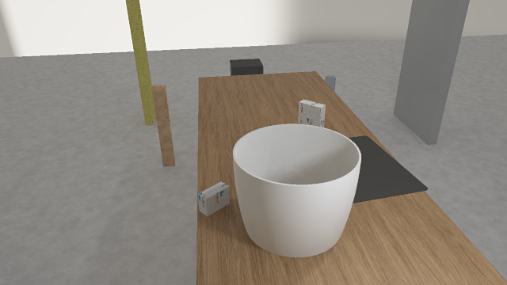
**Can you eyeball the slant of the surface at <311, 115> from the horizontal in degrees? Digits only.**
90

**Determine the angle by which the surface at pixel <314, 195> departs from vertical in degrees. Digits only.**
1

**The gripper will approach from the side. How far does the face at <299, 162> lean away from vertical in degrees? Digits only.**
6

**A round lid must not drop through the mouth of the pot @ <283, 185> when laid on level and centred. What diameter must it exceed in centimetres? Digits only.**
25

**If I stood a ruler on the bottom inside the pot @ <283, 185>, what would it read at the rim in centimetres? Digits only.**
18

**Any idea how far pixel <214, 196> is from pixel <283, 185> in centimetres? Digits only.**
26

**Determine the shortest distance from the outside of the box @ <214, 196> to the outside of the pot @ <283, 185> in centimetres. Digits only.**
5

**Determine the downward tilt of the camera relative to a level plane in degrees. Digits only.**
28

